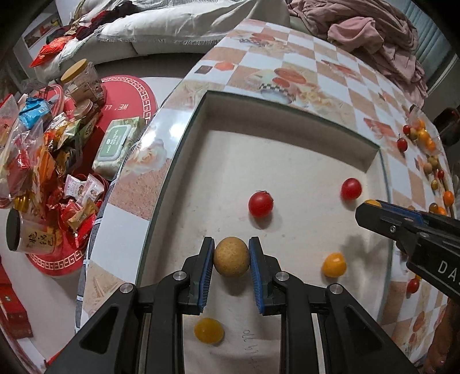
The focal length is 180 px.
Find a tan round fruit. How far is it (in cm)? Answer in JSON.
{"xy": [231, 257], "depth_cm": 10.4}
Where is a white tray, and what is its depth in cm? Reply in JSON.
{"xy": [288, 155], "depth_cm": 17.1}
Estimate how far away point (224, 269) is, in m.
0.10
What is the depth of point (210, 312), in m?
0.12
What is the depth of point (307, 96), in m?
0.21
